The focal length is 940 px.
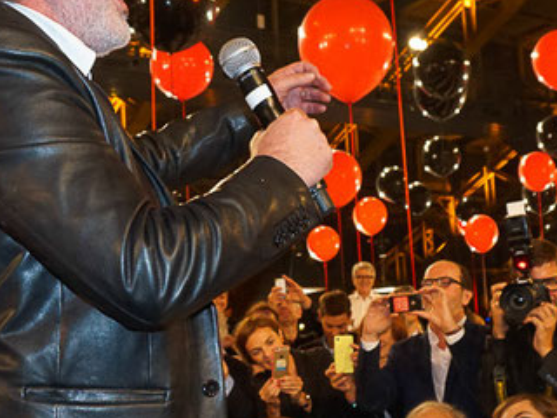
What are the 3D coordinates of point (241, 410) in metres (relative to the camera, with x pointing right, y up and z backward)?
(-0.16, -0.87, -4.06)

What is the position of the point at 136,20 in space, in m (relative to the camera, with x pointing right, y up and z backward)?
(-0.64, 0.86, -4.40)

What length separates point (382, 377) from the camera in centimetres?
393

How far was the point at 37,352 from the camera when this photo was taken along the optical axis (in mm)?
902

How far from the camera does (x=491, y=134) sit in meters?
11.3

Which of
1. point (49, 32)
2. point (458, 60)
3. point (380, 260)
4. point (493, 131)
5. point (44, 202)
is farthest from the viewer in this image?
point (380, 260)

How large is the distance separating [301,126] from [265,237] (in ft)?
0.52

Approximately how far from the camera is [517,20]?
12302 mm

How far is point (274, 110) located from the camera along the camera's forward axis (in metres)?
1.16

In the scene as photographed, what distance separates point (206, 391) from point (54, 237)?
236 mm

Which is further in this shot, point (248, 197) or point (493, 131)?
point (493, 131)

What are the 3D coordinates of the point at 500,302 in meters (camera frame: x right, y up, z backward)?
(0.81, -0.34, -3.34)

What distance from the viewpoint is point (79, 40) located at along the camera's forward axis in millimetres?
1059

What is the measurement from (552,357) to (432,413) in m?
0.54

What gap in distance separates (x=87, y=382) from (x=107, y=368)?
0.02 metres

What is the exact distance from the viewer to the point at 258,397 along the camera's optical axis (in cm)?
428

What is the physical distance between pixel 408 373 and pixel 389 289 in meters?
0.37

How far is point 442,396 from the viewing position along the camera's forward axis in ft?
12.5

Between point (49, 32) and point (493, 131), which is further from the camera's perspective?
point (493, 131)

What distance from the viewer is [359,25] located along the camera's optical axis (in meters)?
4.48

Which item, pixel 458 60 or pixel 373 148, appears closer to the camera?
pixel 458 60

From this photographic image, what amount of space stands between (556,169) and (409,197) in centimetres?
163

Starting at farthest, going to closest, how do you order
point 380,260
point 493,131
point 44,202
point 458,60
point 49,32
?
point 380,260 > point 493,131 > point 458,60 > point 49,32 > point 44,202
